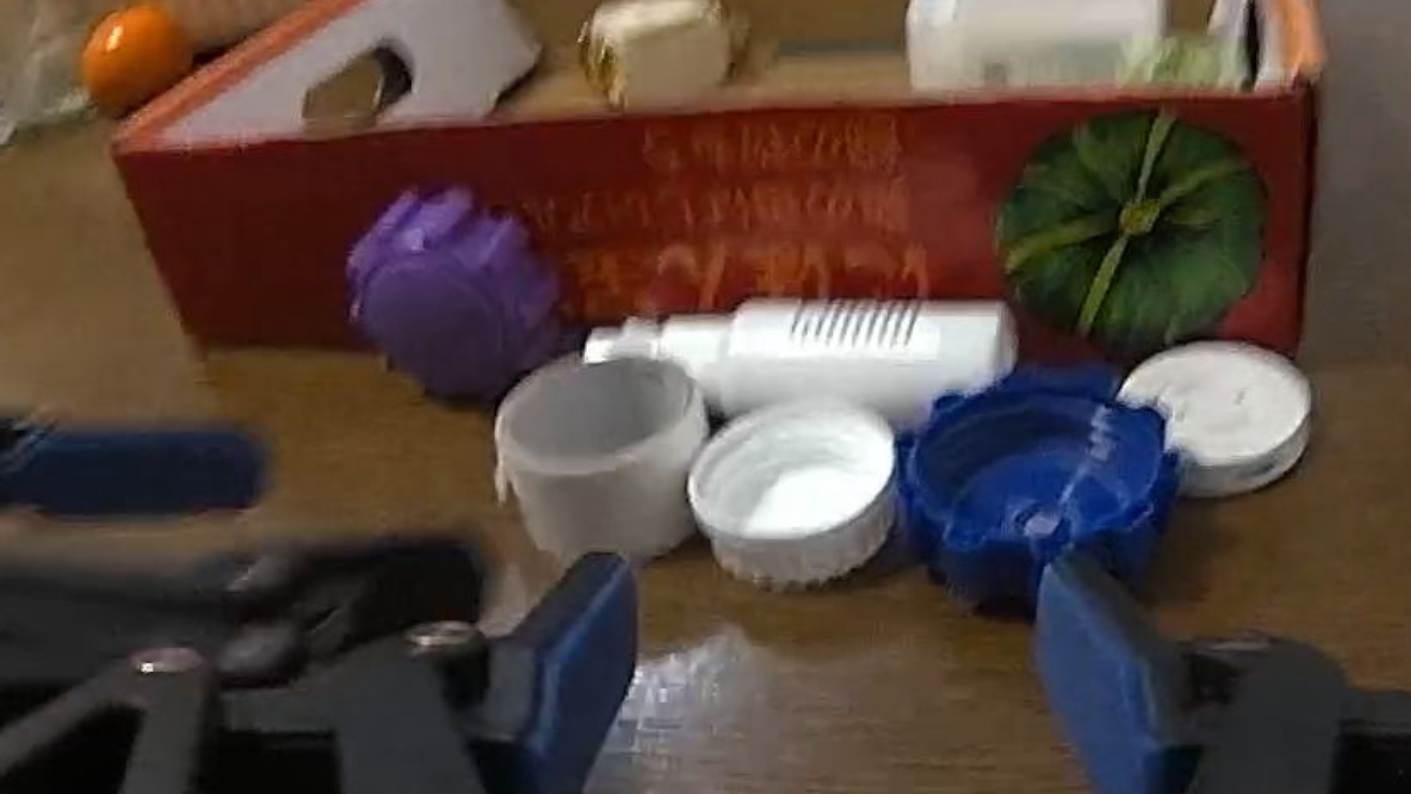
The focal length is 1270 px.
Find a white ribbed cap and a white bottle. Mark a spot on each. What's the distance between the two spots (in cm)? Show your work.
White ribbed cap: pixel (798, 488), depth: about 24.2 cm
White bottle: pixel (833, 345), depth: about 26.4 cm
Difference across the image: about 2.7 cm
Depth difference = 26.4 - 24.2 = 2.2 cm
Total distance = sqrt(difference across the image^2 + depth difference^2) = sqrt(2.7^2 + 2.2^2) = 3.5 cm
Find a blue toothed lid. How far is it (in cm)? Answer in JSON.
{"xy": [1036, 478], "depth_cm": 24.3}
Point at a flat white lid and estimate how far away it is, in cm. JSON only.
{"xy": [1223, 414], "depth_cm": 25.1}
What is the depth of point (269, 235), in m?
0.328
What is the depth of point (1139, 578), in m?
0.228
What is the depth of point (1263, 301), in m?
0.266
